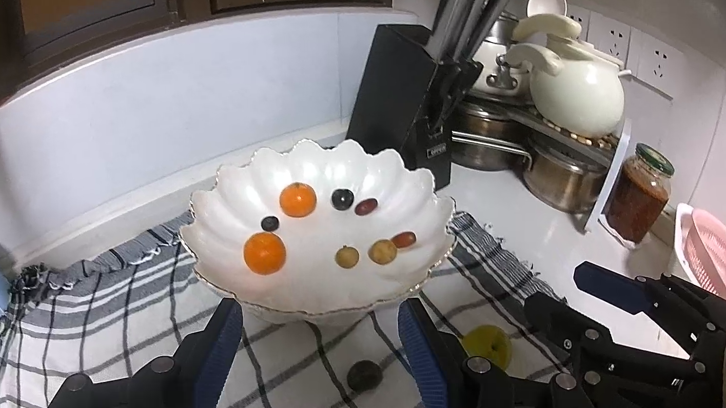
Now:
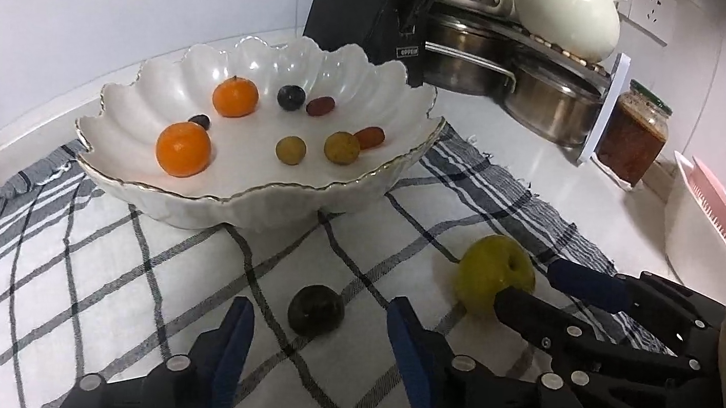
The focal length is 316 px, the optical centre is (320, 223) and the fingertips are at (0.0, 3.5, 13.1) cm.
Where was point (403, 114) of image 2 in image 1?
[430, 220]
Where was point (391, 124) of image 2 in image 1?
[421, 228]
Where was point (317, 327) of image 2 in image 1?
[365, 386]
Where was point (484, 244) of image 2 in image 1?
[478, 332]
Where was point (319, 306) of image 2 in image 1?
[366, 374]
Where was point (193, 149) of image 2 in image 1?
[274, 256]
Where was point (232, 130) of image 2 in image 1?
[297, 230]
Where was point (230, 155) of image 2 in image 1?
[297, 254]
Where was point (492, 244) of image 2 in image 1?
[483, 333]
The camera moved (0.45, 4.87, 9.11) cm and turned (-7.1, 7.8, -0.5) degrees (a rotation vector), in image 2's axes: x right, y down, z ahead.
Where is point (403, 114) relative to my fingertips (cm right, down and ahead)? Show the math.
In image 1: (430, 220)
Lens distortion: too large to triangulate
Depth ~ 24.7 cm
Right of the camera ~ 7.0 cm
Down from the camera ~ -9.1 cm
Offset = (right, down, depth) - fingertips = (7.0, -9.1, 24.7) - (0.0, 3.5, 13.1) = (7.0, -12.6, 11.6) cm
Between the fingers? no
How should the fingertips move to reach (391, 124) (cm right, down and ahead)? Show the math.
In image 1: (421, 228)
Lens distortion: too large to triangulate
Depth ~ 25.5 cm
Right of the camera ~ 6.1 cm
Down from the camera ~ -8.4 cm
Offset = (right, down, depth) - fingertips = (6.1, -8.4, 25.5) - (0.0, 3.5, 13.1) = (6.1, -11.9, 12.4) cm
Between the fingers? no
